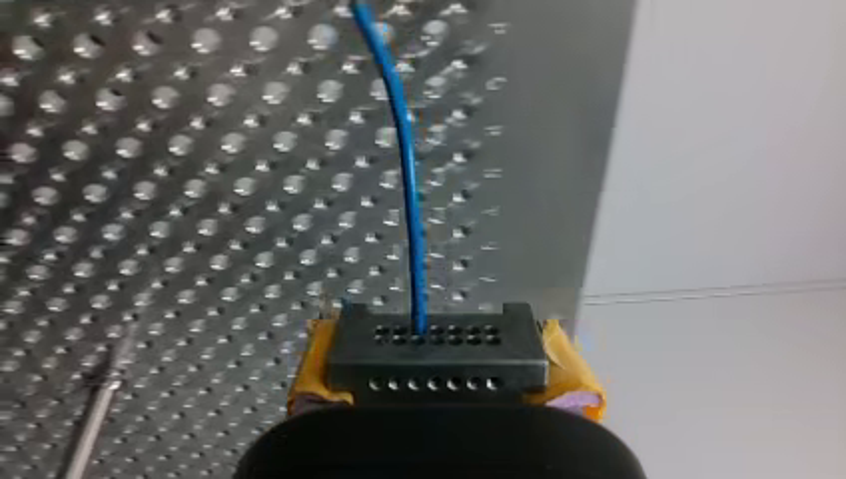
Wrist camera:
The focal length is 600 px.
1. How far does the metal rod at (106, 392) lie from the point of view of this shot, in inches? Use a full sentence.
The camera is separated from the metal rod at (106, 392) by 12.5 inches.
